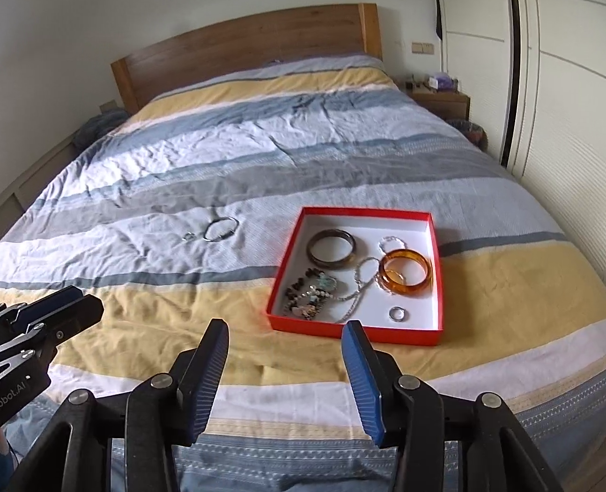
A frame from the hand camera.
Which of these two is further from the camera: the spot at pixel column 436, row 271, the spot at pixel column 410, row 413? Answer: the spot at pixel column 436, row 271
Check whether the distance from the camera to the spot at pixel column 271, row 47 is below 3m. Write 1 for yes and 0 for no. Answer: 1
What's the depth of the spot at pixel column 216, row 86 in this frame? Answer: The spot at pixel column 216, row 86 sits about 1.37m away.
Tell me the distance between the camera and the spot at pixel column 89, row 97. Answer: Estimated at 1.58m.
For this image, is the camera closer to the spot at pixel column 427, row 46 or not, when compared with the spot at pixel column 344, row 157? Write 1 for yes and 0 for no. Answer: 0
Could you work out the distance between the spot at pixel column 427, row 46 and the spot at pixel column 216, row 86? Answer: About 1.47m.
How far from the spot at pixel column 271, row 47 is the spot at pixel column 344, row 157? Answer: Somewhere around 1.40m.
